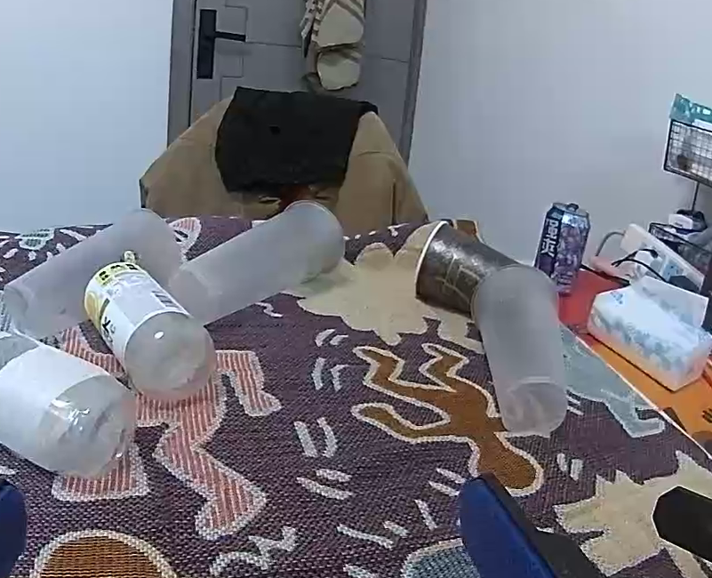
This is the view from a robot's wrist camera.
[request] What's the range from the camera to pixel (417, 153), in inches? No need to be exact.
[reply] 80 inches.
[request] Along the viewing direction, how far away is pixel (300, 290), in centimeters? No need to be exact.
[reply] 59 centimeters.
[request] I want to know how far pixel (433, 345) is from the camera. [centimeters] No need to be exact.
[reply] 52 centimeters.
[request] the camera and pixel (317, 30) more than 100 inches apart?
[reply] No.
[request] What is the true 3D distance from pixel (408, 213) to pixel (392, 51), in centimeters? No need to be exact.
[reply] 109 centimeters.
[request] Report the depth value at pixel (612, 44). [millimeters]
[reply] 1138 millimeters.
